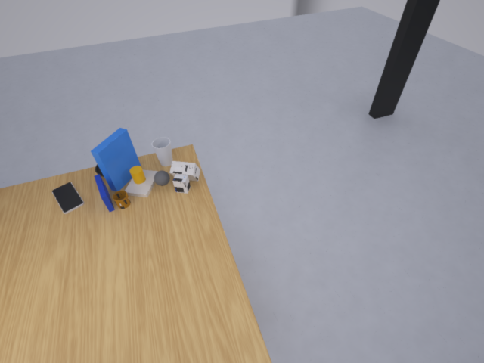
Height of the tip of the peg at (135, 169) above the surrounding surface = 0.052 metres
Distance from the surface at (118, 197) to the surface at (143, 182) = 0.102 metres
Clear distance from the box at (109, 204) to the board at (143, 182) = 0.048 metres
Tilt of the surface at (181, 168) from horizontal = 28°
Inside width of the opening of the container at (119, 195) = 0.044 metres
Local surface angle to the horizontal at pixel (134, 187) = 1°
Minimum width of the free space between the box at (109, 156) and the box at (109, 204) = 0.011 metres
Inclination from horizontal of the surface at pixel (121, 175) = 90°
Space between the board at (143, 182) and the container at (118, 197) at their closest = 0.018 metres
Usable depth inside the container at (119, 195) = 0.042 metres
